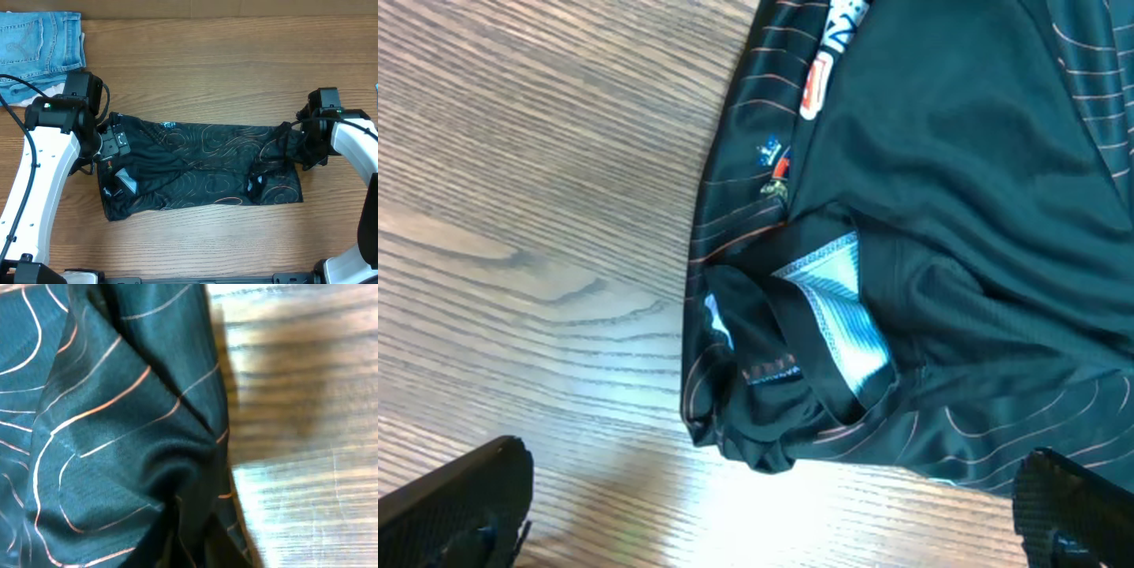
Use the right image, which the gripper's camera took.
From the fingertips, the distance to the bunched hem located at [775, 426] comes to 15 cm.
